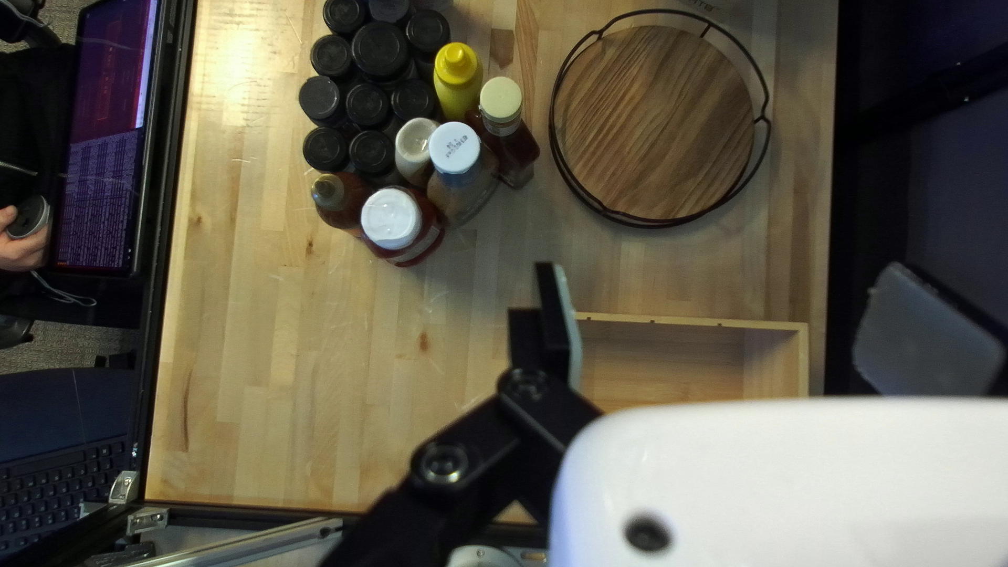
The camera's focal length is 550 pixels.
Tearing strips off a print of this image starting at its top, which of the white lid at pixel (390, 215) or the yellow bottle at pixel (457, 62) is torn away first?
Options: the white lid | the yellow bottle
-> the yellow bottle
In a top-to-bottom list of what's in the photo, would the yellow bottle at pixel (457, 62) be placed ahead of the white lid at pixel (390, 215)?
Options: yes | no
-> yes
